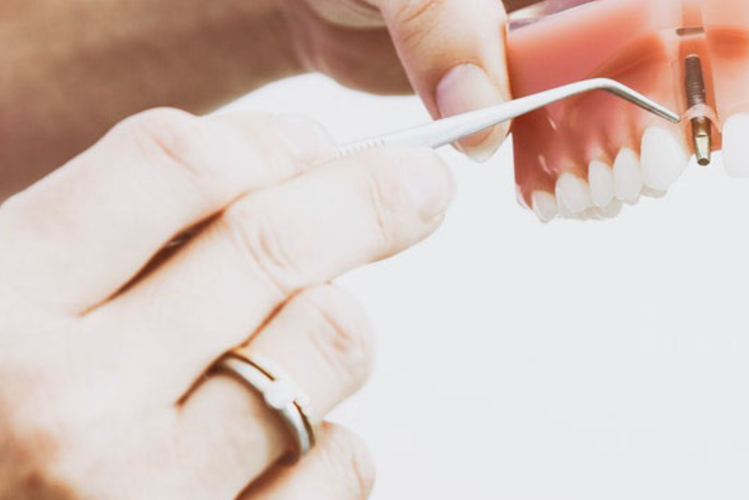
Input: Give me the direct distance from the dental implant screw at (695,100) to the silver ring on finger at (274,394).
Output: Roughly 11.1 centimetres.
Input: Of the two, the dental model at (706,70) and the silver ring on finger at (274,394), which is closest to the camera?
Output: The silver ring on finger.
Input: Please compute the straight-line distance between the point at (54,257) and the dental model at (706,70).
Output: Roughly 13.9 centimetres.
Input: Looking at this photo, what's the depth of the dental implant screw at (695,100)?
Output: Roughly 37.3 centimetres.
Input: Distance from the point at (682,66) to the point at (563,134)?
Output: Roughly 3.0 centimetres.
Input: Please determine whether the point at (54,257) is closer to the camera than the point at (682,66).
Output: Yes.
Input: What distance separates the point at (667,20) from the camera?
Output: Roughly 37.3 centimetres.
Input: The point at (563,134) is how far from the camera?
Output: Roughly 39.3 centimetres.
